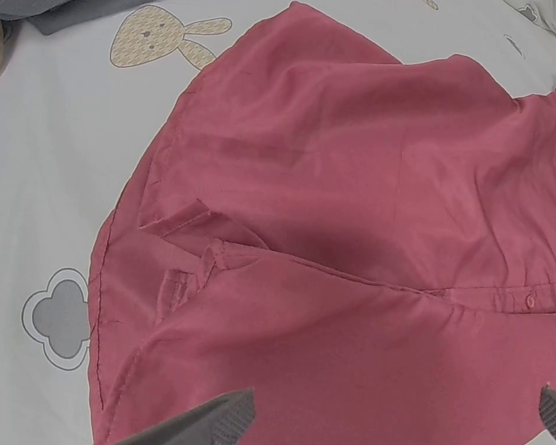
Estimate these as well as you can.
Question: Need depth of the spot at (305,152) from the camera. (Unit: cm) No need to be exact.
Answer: ~19 cm

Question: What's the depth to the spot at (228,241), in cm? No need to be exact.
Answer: ~16 cm

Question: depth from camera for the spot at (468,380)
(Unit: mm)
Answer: ~141 mm

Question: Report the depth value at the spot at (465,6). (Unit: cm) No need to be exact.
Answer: ~29 cm

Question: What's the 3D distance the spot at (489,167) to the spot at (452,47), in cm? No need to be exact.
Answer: ~16 cm

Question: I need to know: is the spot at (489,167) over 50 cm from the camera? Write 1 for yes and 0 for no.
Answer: 0

